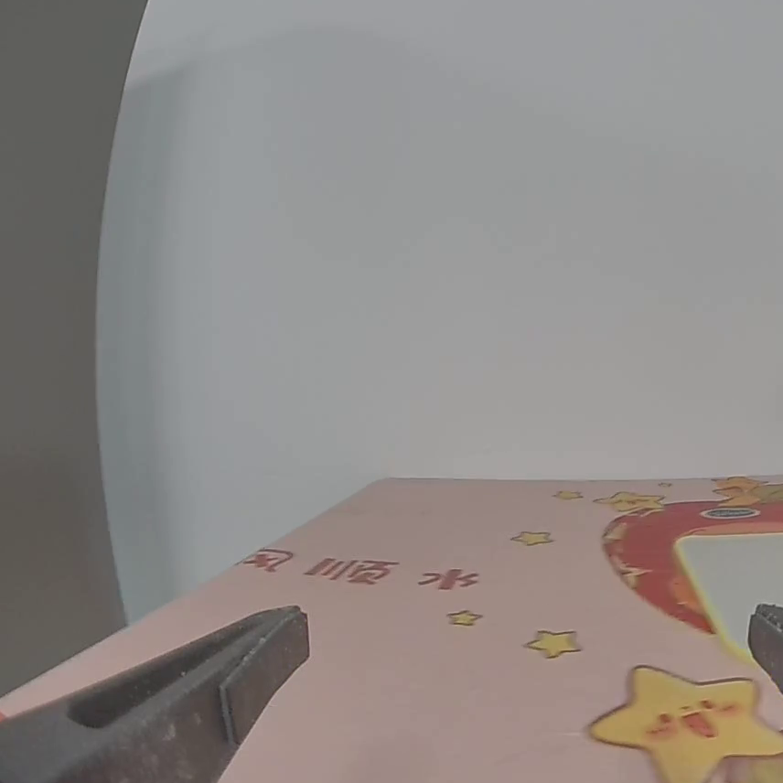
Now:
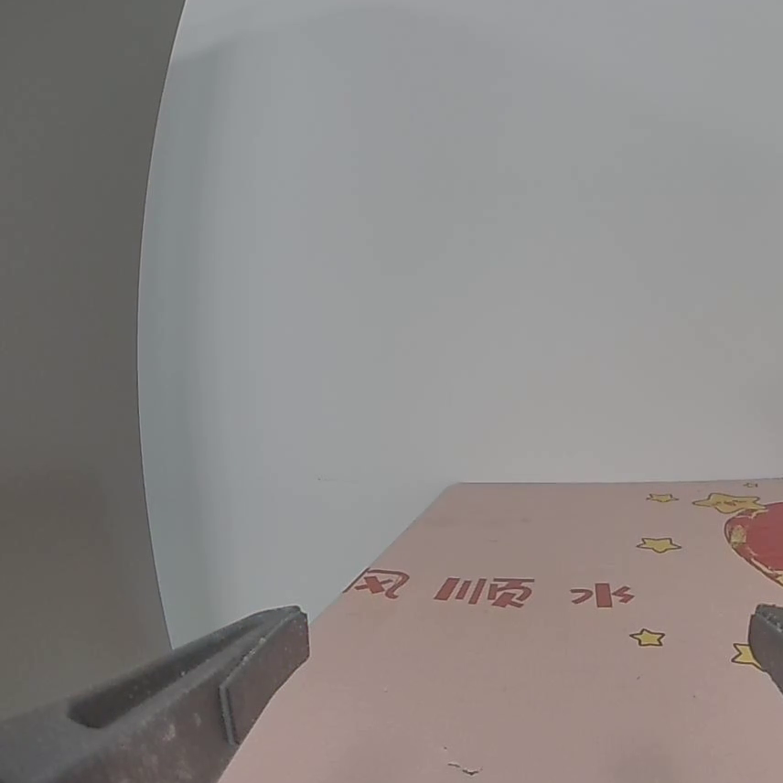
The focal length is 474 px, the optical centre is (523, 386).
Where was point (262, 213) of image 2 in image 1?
[213, 226]
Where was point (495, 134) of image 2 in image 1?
[421, 147]
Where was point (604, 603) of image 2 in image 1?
[446, 586]
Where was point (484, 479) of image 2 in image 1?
[408, 475]
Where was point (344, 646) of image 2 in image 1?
[212, 604]
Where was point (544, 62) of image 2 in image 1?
[470, 76]
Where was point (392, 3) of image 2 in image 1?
[332, 23]
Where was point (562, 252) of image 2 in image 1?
[481, 259]
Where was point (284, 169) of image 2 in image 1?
[232, 185]
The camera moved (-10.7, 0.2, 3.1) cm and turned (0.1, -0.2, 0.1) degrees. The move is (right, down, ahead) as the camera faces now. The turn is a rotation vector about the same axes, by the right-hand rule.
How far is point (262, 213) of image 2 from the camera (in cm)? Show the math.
In image 1: (213, 226)
Lens distortion: too large to triangulate
Depth: about 61.7 cm
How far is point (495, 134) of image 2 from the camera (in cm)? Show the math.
In image 1: (421, 147)
Lens distortion: too large to triangulate
Depth: about 60.3 cm
